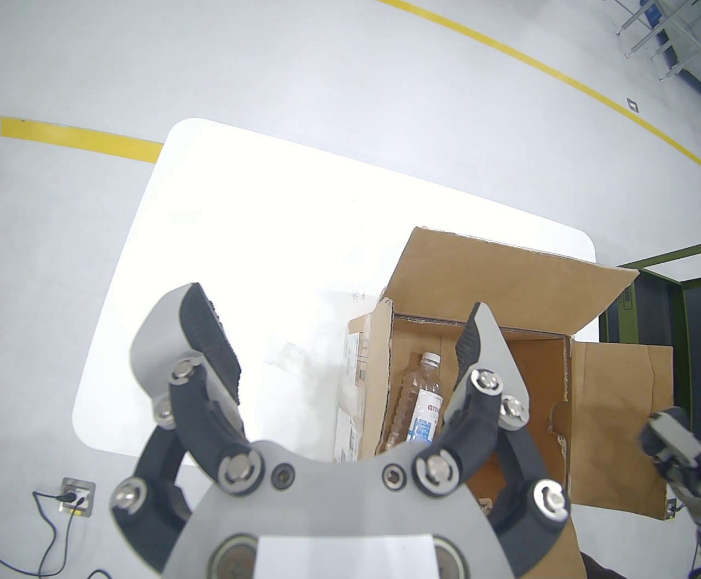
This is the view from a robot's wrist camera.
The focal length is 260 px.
Need depth of the socket at pixel (73, 496) from the camera. Give it in meters.
Answer: The socket at pixel (73, 496) is at a depth of 0.784 m.
What depth would a depth sensor at the camera report for the spot at (142, 294)? Give it in meters.
Answer: Seen from the camera, the spot at (142, 294) lies at a depth of 0.415 m.
I need the actual distance from the spot at (452, 284) to the spot at (480, 128), not the on-screen one. Give it in meters.
Answer: The distance separating the spot at (452, 284) and the spot at (480, 128) is roughly 1.673 m.
In this image, is the spot at (250, 122) over 0.9 m away from the camera? Write 1 for yes and 0 for no.
Answer: 1
Where along the depth axis is the spot at (344, 310), counting from the camera? Give it in meters.
Answer: The spot at (344, 310) is at a depth of 0.476 m.
